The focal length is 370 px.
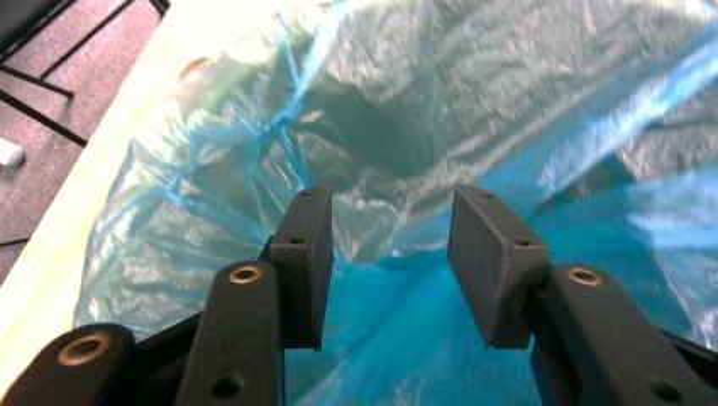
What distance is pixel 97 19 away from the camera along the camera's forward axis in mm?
1309

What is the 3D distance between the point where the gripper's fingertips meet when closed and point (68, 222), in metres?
0.38

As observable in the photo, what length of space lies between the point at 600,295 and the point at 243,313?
0.196ft

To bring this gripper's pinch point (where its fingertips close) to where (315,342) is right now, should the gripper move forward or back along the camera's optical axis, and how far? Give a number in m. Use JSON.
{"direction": "back", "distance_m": 0.033}

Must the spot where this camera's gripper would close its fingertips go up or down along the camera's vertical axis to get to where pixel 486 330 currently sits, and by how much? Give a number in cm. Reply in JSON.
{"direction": "down", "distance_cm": 2.0}

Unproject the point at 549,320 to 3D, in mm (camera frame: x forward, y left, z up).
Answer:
(65, -34, -21)

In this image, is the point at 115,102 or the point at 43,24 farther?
the point at 43,24

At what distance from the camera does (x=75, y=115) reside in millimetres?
1205

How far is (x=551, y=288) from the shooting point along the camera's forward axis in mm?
65

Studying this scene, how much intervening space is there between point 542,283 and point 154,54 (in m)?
0.46

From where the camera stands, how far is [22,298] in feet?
1.12

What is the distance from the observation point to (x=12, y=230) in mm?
1121

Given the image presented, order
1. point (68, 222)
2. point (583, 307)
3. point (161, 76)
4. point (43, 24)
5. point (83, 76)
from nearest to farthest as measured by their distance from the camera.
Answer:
point (583, 307)
point (68, 222)
point (161, 76)
point (43, 24)
point (83, 76)

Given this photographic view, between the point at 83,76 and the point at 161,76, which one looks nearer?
the point at 161,76

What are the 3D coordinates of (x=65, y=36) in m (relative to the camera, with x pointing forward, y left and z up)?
(1.311, 1.055, 0.601)

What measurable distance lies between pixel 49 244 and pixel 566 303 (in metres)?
0.45

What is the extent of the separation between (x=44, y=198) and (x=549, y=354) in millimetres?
1471

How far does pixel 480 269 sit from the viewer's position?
0.08 m

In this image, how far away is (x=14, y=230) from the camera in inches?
44.10

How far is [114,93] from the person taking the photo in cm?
120.0

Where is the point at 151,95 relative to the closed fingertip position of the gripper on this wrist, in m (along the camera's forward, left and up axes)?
(0.272, 0.228, 0.121)

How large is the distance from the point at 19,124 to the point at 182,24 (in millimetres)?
1275

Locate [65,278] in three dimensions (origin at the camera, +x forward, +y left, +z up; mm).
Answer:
(341, 275, -70)

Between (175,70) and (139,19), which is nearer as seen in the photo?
(175,70)

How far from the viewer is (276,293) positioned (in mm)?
66

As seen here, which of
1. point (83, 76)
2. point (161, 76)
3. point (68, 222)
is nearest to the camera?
point (68, 222)

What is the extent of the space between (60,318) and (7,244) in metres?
1.11
